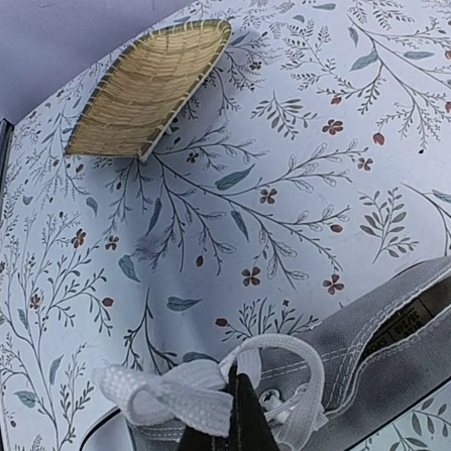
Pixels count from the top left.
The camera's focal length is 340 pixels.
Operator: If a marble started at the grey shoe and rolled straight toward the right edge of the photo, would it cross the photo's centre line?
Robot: no
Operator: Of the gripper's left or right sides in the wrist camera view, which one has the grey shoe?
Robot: right
